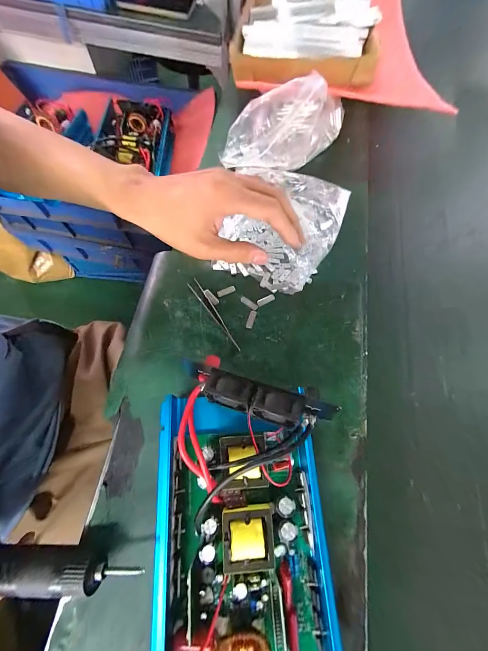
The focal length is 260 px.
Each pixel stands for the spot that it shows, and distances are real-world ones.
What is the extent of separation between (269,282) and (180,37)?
66.7cm

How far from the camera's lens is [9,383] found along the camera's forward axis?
0.333m

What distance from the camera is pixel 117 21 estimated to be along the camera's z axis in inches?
22.95

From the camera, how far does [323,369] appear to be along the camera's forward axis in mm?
325

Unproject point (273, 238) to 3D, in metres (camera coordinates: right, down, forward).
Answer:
(0.045, -0.133, 0.397)

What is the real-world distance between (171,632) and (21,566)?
14.3 centimetres

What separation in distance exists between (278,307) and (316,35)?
54.3 cm

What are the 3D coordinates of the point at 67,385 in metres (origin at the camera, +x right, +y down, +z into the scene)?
(-0.264, 0.090, 0.389)

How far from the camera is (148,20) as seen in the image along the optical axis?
591 mm

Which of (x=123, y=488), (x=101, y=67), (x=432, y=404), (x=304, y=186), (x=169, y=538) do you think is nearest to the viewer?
(x=169, y=538)

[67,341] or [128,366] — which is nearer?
[128,366]

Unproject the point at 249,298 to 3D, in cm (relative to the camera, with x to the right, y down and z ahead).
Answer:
(0.8, -3.7, 35.6)

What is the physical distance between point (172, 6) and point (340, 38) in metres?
0.434

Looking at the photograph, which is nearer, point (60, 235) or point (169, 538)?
point (169, 538)

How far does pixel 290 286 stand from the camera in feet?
1.195

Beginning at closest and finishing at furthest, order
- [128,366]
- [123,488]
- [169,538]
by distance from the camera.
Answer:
1. [169,538]
2. [123,488]
3. [128,366]

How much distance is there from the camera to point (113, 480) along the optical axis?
274mm

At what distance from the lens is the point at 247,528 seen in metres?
0.226

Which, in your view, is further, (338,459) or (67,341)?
(67,341)

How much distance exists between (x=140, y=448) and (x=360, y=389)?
0.267 m

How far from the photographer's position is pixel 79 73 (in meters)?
0.714

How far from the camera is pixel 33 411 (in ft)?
1.140
